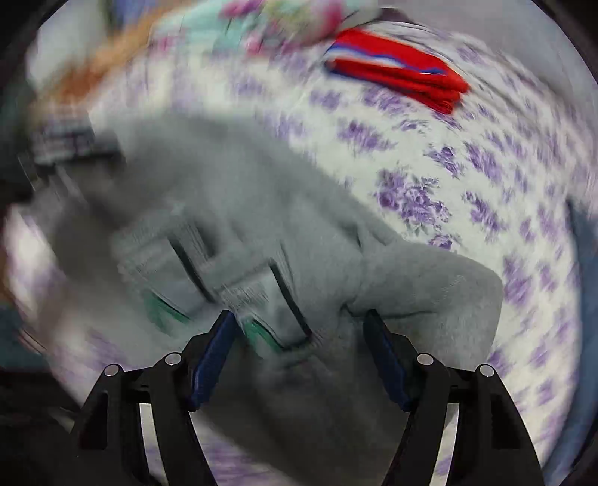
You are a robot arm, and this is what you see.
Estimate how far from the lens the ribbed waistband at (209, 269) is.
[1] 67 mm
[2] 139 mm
2
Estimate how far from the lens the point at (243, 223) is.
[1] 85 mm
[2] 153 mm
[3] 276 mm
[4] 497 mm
2
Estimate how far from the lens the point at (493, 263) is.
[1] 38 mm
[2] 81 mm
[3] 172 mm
3
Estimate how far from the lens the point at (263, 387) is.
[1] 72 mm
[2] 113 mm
2
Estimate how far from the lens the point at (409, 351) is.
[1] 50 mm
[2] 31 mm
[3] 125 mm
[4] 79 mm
4
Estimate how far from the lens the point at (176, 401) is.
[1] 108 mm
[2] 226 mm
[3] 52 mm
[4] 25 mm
3
